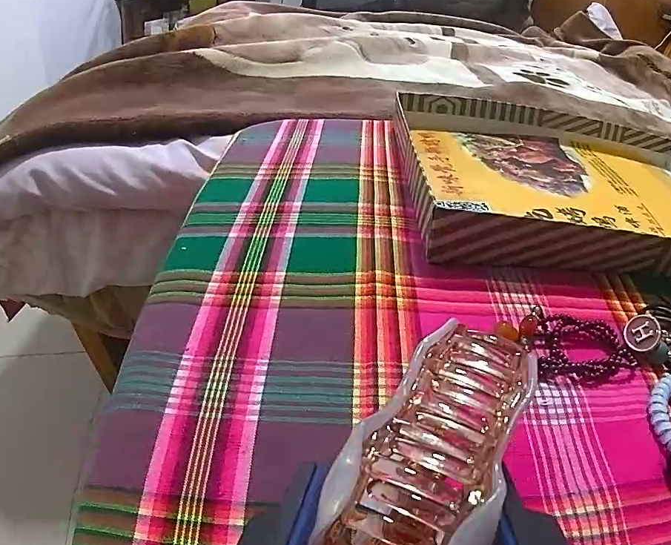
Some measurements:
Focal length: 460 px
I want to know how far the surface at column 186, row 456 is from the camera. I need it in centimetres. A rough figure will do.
Approximately 15 centimetres.
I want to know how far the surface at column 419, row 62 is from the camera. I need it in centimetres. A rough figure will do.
Approximately 85 centimetres.
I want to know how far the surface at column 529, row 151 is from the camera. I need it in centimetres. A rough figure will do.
Approximately 39 centimetres.
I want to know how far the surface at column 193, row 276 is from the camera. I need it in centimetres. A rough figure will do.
Approximately 24 centimetres.
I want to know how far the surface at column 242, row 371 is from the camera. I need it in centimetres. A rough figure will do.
Approximately 19 centimetres.
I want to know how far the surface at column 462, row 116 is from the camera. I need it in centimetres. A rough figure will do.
Approximately 42 centimetres.
